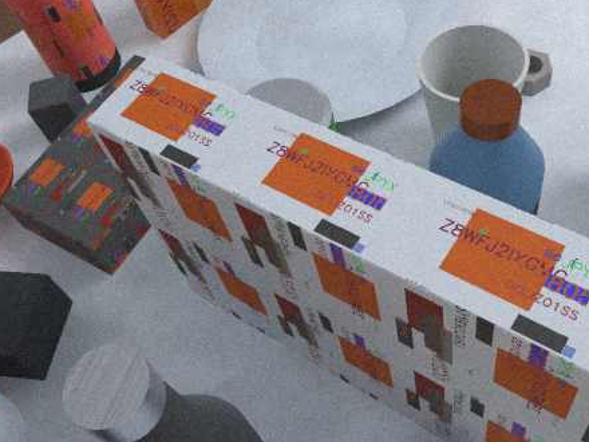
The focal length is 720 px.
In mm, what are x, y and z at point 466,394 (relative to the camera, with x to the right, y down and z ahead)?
(83, 84, 349)

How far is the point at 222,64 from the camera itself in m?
0.631

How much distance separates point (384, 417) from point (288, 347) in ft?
0.262

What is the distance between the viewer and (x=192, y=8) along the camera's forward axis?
2.246ft

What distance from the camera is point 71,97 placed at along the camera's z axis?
61.0cm

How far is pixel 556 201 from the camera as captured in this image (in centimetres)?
51.3

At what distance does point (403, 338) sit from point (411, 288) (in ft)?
0.189

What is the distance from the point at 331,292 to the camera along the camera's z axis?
35.1 cm

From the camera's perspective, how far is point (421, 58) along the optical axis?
0.497 meters

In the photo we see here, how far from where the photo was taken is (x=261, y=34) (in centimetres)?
65.8

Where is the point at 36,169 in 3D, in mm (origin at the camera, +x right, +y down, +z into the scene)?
(-200, -40, 566)

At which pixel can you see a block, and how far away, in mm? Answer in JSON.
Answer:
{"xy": [54, 105], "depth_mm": 598}

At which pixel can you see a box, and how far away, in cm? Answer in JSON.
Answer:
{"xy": [430, 293], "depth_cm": 28.4}

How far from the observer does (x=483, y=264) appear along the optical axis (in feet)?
0.939

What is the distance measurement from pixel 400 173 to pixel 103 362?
0.149 metres

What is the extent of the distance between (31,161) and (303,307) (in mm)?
341
